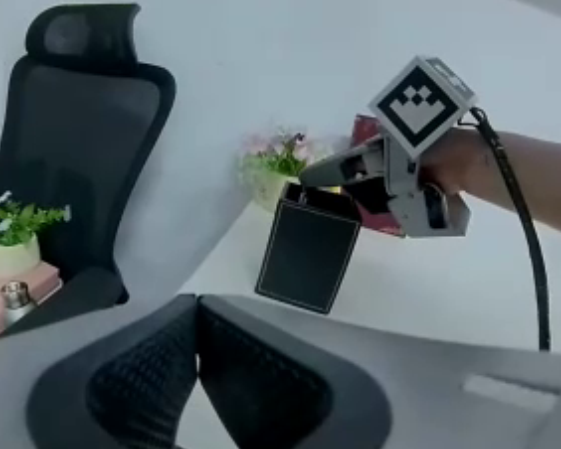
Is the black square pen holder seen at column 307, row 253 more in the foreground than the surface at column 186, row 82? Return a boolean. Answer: true
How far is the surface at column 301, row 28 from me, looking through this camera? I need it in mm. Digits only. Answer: 600
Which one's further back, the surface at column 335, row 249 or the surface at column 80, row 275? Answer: surface at column 80, row 275
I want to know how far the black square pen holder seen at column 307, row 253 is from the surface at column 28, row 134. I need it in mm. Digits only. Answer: 711
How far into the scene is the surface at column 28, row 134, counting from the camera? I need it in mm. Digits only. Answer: 542
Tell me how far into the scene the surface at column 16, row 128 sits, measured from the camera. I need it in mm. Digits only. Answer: 539
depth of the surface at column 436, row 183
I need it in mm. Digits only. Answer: 284
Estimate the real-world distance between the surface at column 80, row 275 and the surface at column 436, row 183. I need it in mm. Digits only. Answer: 503
